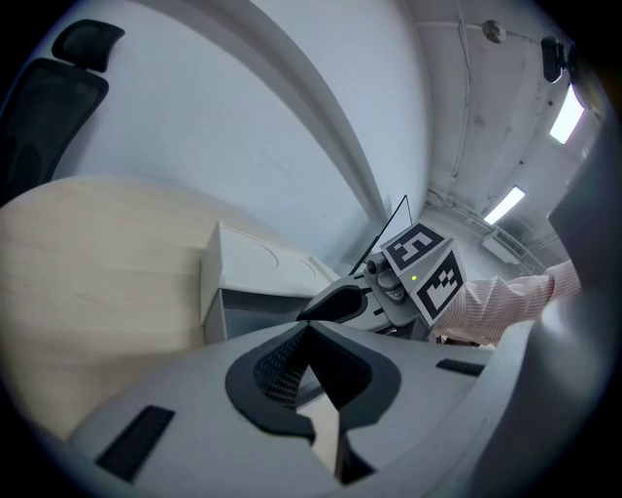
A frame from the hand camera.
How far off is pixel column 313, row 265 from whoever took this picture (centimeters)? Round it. Around 37 centimeters.
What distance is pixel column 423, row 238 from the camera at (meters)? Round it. Somewhere near 0.13 meters.
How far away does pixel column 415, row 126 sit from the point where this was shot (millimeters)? 1119 millimeters from the camera.
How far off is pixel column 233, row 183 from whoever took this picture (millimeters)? Pixel column 233, row 183 sits about 658 millimeters away.
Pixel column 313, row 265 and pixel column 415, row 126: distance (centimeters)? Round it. Around 191 centimeters.
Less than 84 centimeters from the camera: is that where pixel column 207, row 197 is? Yes.
